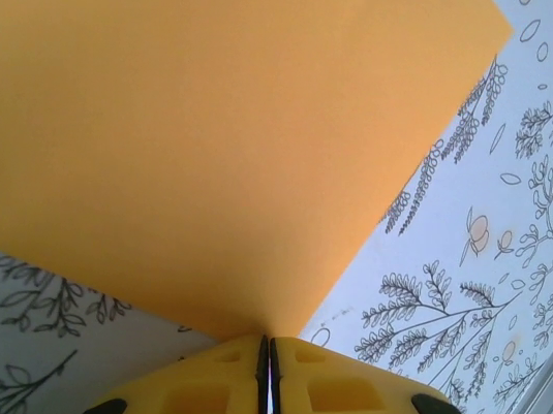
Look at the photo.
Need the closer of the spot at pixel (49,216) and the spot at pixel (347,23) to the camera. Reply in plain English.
It's the spot at pixel (49,216).
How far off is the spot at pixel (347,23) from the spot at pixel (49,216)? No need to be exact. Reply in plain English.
About 0.07 meters.
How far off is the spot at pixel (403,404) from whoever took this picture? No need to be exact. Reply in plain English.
About 0.06 meters.
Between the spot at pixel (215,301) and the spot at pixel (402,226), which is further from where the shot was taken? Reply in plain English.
The spot at pixel (402,226), I'd say.
